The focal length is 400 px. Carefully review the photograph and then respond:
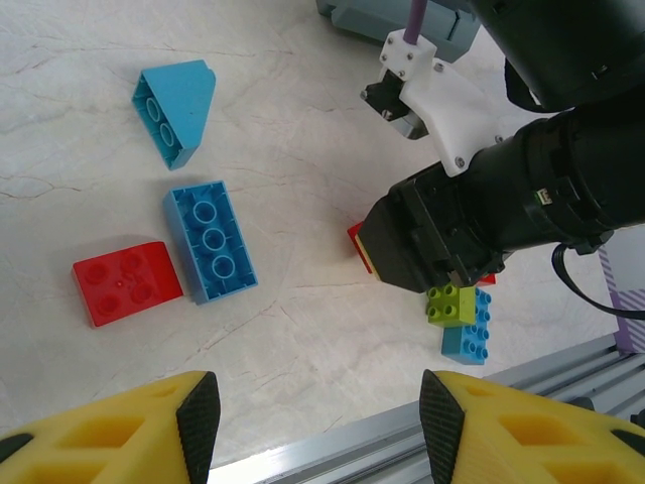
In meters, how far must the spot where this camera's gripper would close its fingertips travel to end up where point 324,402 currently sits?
0.177

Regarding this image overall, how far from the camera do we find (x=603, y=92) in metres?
0.132

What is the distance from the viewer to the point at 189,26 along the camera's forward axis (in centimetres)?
26.6

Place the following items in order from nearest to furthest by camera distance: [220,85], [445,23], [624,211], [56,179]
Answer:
[624,211] → [56,179] → [220,85] → [445,23]

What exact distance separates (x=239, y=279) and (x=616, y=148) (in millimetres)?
184

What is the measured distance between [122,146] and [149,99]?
0.031 m

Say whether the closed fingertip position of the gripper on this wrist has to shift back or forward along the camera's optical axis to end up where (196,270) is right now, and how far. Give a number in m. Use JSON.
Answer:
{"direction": "forward", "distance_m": 0.114}

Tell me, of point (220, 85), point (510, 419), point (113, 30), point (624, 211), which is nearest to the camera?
point (510, 419)

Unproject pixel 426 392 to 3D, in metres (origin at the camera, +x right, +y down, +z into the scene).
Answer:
(0.025, 0.034, 0.088)

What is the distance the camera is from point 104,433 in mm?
69

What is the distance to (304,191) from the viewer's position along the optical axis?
288 millimetres

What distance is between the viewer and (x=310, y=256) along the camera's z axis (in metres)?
0.277

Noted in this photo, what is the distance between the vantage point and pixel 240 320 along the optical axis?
0.238 meters

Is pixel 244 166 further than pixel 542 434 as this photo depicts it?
Yes

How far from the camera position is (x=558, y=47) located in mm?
129

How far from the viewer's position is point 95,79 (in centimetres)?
22.3

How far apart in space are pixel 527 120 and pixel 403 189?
0.422m

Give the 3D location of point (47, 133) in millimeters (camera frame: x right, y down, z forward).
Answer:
(-140, -57, 203)

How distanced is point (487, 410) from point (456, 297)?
0.256 metres

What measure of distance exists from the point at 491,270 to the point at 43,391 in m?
0.223

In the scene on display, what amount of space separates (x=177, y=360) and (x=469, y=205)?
6.85 inches

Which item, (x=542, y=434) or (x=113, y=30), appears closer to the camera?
(x=542, y=434)

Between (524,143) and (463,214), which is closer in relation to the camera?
(524,143)

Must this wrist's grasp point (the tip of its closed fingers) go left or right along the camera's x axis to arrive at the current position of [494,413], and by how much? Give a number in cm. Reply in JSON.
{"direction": "right", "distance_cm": 3.0}

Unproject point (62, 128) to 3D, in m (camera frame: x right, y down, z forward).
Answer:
(-0.135, -0.061, 0.208)

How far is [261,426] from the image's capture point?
0.754 feet

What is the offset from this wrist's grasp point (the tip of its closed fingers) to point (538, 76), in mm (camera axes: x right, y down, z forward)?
(78, -94, 46)
